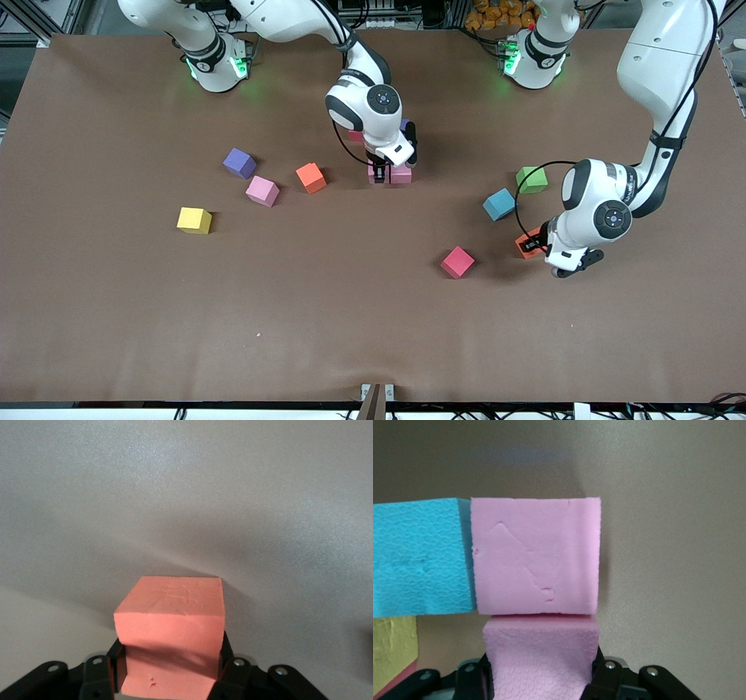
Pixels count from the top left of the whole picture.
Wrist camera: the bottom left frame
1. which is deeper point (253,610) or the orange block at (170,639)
Point (253,610).
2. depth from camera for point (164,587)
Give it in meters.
0.159m.
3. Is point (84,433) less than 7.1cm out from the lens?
No.
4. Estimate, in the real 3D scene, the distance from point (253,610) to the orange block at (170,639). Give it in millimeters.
83mm.
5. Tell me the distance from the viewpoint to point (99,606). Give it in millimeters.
191mm.
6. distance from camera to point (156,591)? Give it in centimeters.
15.2cm.
